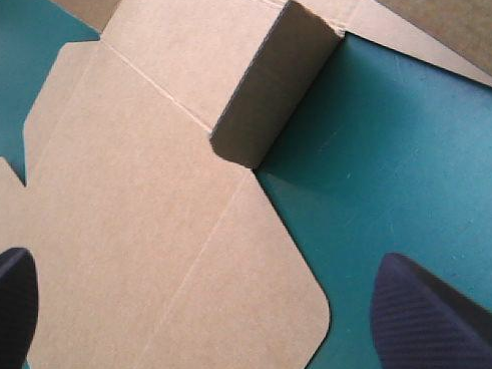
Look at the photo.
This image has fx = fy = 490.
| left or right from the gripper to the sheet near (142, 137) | Left |
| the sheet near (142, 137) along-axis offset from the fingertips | 29.7 centimeters |
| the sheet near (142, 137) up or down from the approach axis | Down |
